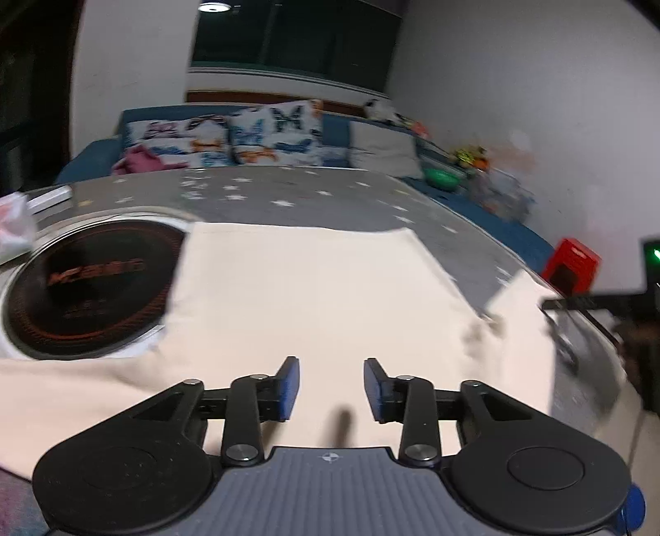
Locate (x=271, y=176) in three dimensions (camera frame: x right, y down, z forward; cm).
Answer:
(-11.6, -21.6, 54.8)

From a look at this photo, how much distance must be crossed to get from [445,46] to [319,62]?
1211 millimetres

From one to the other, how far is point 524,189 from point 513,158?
267 mm

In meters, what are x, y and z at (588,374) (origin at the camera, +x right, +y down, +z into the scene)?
(0.291, 0.096, 0.247)

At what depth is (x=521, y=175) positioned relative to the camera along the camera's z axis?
5.950ft

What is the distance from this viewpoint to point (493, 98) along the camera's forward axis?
181.1cm

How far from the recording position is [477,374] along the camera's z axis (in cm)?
22.2

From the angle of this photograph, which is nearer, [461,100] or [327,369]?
[327,369]

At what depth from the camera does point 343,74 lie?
2.50 meters

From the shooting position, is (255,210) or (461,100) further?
(461,100)

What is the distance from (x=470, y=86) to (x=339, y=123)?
120.8 cm

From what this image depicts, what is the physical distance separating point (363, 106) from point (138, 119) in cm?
187.0

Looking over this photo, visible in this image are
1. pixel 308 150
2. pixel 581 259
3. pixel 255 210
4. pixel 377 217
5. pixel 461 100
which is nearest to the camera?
pixel 255 210

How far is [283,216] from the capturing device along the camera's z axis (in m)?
0.40

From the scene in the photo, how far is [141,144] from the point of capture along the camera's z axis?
126.7 centimetres

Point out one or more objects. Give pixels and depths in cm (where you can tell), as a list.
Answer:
- round grey star-patterned table (288,198): 46.5 cm
- cream long-sleeved garment (305,288): 27.4 cm
- black induction hob (86,288): 22.1 cm
- tissue pack (12,230)

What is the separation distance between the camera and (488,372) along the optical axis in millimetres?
225

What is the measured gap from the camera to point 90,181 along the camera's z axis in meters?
0.42
